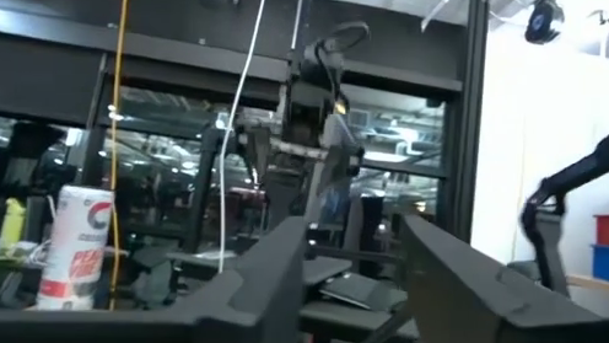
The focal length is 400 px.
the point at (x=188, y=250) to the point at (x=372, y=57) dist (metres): 2.8
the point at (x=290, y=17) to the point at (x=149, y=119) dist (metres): 1.6
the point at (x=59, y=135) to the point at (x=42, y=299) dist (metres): 3.4
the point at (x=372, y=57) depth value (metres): 3.6
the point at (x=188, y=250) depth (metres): 1.3
